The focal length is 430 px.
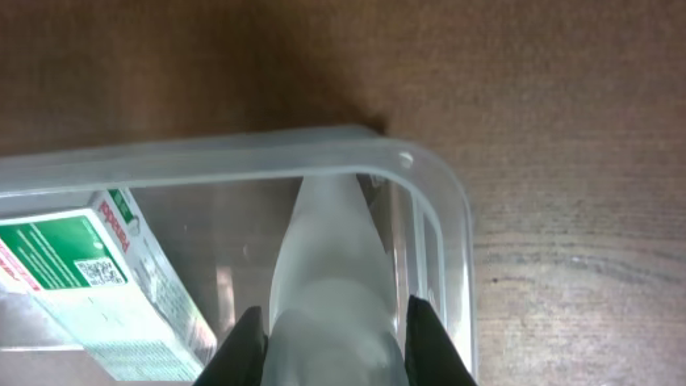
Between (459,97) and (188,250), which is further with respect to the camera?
(188,250)

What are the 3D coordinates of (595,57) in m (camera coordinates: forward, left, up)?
(0.179, -0.103, 0.056)

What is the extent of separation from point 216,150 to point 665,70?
193 millimetres

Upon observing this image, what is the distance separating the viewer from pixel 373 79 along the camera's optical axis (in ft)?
0.604

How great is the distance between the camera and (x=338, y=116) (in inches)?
7.46

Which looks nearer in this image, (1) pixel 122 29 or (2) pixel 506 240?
(1) pixel 122 29

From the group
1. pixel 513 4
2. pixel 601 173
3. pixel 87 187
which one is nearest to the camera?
pixel 87 187

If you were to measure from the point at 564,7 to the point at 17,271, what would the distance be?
23.2cm

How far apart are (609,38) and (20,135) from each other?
0.887ft

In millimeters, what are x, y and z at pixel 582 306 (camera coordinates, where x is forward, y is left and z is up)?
(214, -114, -54)

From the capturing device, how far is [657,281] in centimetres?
20.9

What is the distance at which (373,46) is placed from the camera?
0.180m

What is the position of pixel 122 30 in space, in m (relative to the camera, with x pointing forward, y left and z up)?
(0.181, 0.099, 0.073)

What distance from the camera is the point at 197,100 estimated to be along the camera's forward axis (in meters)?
0.189

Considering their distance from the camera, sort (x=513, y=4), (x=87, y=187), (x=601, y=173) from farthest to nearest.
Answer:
(x=601, y=173), (x=513, y=4), (x=87, y=187)

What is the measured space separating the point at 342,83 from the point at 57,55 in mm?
134

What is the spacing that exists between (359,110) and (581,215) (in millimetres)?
111

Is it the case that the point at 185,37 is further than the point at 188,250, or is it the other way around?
the point at 188,250

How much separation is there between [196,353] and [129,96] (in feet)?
0.410

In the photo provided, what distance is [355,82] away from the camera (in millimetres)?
185

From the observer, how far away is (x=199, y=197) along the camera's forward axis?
0.204m

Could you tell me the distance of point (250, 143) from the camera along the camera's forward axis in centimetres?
19.4

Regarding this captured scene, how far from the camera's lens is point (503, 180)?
0.196 m
